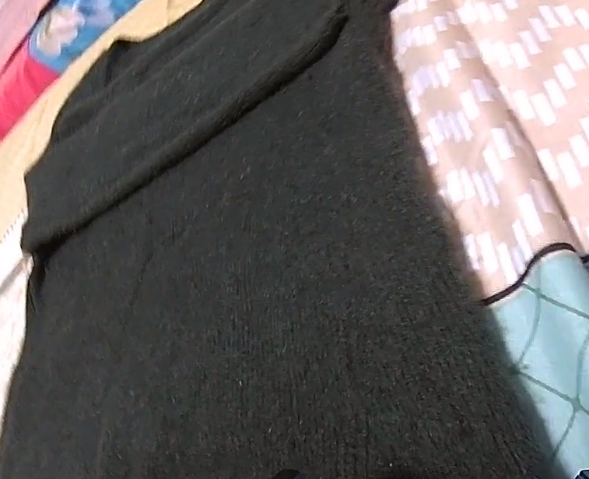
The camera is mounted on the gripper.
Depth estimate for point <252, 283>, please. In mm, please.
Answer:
272 mm
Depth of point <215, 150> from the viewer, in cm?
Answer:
37.2 cm
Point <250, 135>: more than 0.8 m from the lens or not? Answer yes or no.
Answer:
no
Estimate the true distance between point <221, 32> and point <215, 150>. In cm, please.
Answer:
10.3 cm
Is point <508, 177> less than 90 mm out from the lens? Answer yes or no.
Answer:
no
